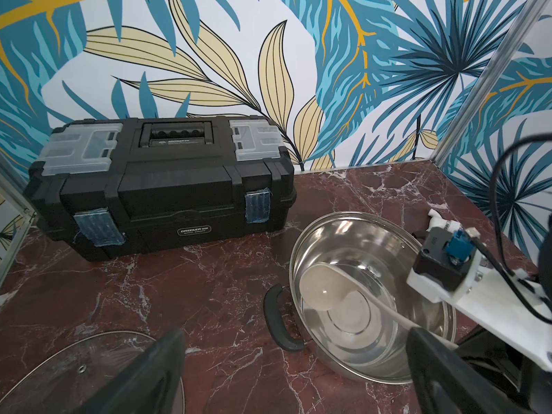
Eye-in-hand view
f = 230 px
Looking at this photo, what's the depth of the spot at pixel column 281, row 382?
0.361m.
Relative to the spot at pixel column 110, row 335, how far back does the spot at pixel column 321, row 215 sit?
0.195m.
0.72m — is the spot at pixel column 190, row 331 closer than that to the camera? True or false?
True.
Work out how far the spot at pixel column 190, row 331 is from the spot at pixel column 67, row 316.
0.200m.
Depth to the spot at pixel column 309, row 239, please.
0.409m.
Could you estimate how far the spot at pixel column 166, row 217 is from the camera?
0.413m.
